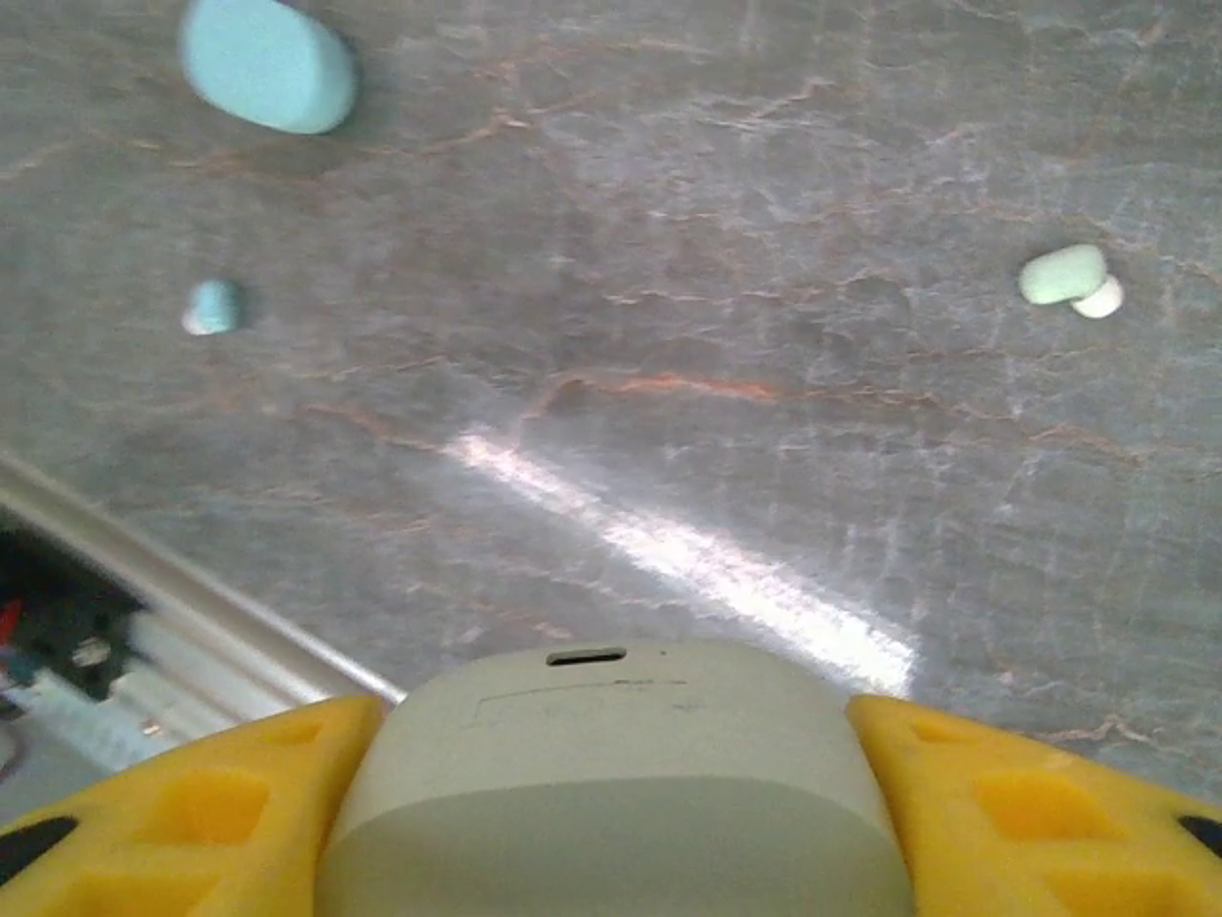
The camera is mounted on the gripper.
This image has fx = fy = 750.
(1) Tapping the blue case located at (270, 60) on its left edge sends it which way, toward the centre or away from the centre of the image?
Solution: toward the centre
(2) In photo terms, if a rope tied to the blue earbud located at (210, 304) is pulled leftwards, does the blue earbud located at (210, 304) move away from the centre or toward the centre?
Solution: away from the centre
